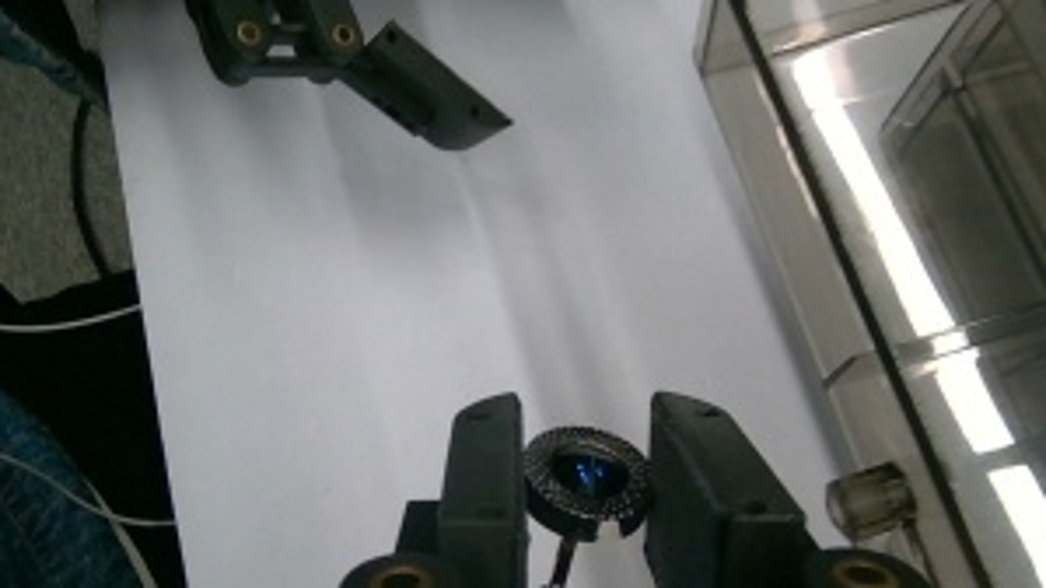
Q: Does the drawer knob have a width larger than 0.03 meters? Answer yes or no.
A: No.
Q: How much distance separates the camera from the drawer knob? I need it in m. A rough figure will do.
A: 0.12 meters.
